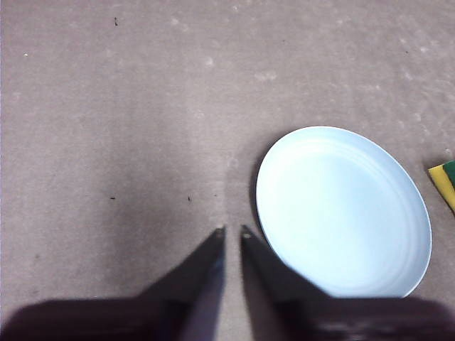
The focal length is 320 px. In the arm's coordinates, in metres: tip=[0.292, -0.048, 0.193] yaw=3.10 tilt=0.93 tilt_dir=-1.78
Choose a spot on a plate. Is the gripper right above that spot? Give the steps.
Plate: at (342, 209)
Spot straight below the gripper: (188, 308)
Gap right in the image ≈ 0.166 m
Gap up in the image ≈ 0.107 m
Image right, in the arm's axes = (cos(yaw), sin(yaw)) = (cos(3.10), sin(3.10)) = (-0.999, 0.042)
Image up, in the arm's axes = (-sin(yaw), cos(yaw)) = (-0.042, -0.999)
Move = gap right × image right + gap up × image up = 0.166 × (-0.999, 0.042) + 0.107 × (-0.042, -0.999) = (-0.170, -0.100) m
Target = tip + move = (0.292, -0.048) + (-0.170, -0.100) = (0.122, -0.148) m
Distance to move = √((-0.170)² + (-0.100)²) = 0.197 m
Lined up (within 0.02 m)? 0.197 ≥ 0.02, so no
